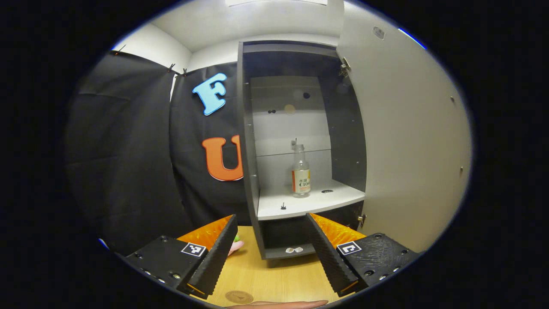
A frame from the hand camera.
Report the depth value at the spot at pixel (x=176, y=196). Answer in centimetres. I'd estimate 74 centimetres.
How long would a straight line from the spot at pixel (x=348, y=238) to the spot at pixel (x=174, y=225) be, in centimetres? 104 centimetres or so.
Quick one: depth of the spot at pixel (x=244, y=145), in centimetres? Close to 32 centimetres.
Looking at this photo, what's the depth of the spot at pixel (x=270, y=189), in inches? Around 23 inches.
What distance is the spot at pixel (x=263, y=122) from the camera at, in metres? The spot at pixel (x=263, y=122) sits about 0.63 metres away.
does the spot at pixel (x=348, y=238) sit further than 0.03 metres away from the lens Yes.
